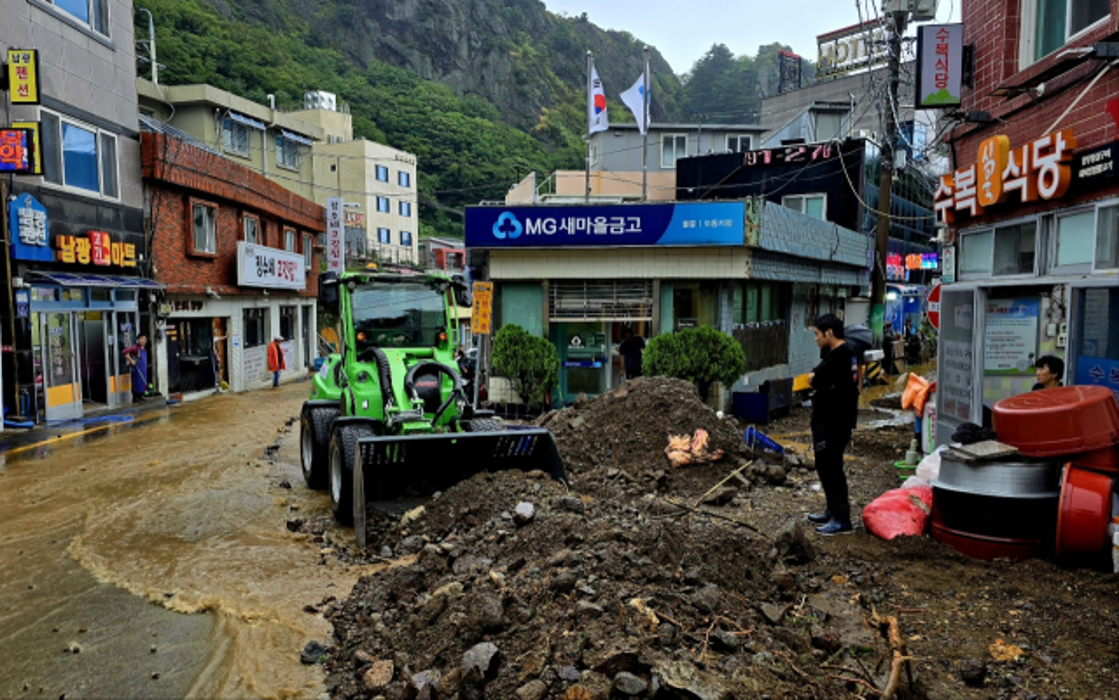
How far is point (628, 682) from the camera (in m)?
3.340
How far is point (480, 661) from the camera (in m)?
3.799
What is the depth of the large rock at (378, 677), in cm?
409.8
